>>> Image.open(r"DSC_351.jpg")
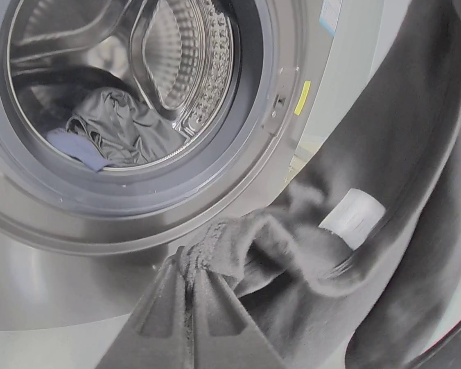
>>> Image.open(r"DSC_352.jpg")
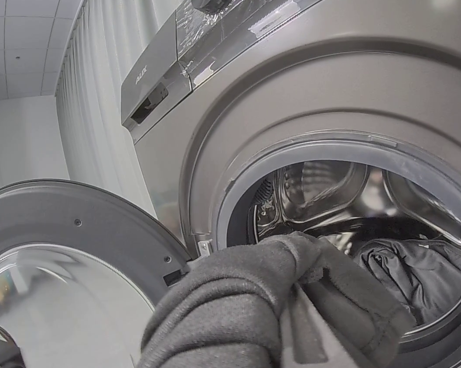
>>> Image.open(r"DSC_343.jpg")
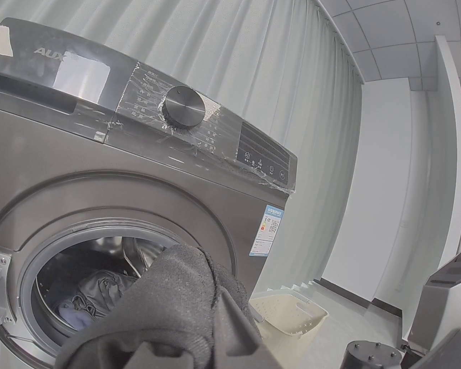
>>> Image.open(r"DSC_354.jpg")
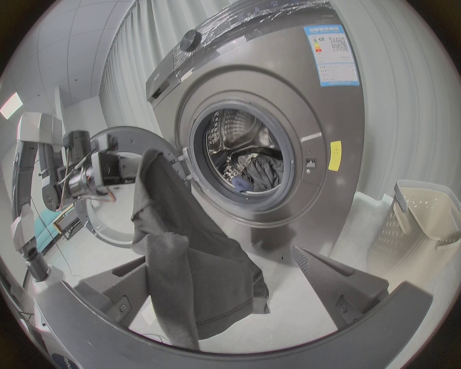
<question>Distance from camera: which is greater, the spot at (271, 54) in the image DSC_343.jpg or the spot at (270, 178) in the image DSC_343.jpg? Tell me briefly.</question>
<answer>The spot at (271, 54) in the image DSC_343.jpg sits farther back.</answer>
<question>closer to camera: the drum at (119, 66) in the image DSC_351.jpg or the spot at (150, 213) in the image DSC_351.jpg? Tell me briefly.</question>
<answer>The spot at (150, 213) in the image DSC_351.jpg is nearer.</answer>
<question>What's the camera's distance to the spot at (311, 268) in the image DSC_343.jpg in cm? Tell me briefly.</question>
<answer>I'd estimate 188.8 cm.</answer>
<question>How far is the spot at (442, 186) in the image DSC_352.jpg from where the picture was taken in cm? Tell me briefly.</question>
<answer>I'd say 11.4 cm.</answer>
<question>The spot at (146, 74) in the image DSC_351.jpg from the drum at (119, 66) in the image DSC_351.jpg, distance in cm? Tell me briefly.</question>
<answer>Straight line: 6.5 cm.</answer>
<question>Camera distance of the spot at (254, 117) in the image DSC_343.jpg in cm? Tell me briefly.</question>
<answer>103.9 cm or so.</answer>
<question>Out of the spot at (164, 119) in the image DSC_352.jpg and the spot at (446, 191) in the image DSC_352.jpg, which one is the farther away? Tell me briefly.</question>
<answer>The spot at (164, 119) in the image DSC_352.jpg, it's more distant.</answer>
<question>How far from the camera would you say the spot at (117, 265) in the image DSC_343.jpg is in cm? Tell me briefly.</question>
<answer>It's about 47.0 cm away.</answer>
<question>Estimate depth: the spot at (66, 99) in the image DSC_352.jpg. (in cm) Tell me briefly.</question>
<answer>I'd estimate 296.4 cm.</answer>
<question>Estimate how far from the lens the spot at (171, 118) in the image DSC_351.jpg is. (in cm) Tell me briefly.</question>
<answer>That's 52.3 cm.</answer>
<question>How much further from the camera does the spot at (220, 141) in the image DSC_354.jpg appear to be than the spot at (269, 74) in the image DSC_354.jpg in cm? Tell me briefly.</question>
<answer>That's about 50.4 cm.</answer>
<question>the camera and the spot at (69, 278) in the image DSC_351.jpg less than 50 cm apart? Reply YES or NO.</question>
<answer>YES</answer>
